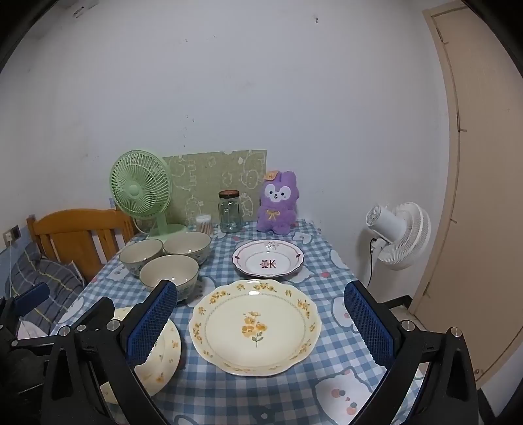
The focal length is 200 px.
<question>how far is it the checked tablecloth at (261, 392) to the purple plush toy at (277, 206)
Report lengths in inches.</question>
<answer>That's roughly 21.7 inches.</answer>
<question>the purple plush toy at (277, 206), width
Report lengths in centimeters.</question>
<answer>roughly 12.7 centimeters</answer>
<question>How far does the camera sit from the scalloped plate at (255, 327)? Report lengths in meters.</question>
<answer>Estimated at 0.316 meters.</answer>
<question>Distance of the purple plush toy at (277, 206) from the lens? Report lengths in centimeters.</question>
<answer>About 66.9 centimeters from the camera.</answer>
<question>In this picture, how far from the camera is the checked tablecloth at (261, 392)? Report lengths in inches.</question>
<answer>Close to 8.0 inches.</answer>
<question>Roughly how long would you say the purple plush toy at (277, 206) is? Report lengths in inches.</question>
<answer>Roughly 8.7 inches.</answer>
